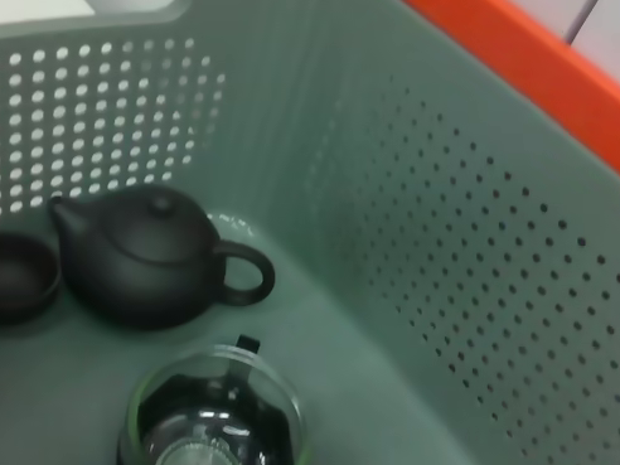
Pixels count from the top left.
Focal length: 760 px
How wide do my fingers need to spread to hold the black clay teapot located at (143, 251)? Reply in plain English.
It measures about 8.6 cm.
